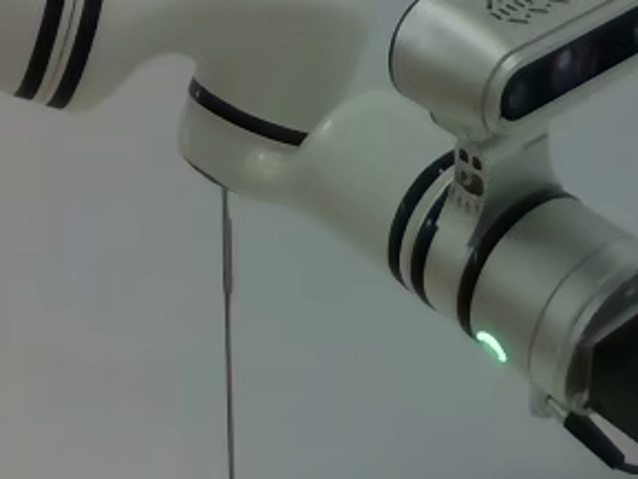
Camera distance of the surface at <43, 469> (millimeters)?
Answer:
Approximately 780mm.
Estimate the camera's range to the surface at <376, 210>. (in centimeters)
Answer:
Approximately 47.6cm.
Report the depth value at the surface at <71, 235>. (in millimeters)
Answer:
Approximately 776mm.
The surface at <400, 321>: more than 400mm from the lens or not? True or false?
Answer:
True.
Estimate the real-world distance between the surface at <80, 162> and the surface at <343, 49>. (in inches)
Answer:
Approximately 11.7in.
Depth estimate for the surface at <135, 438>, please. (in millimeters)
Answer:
Approximately 796mm.
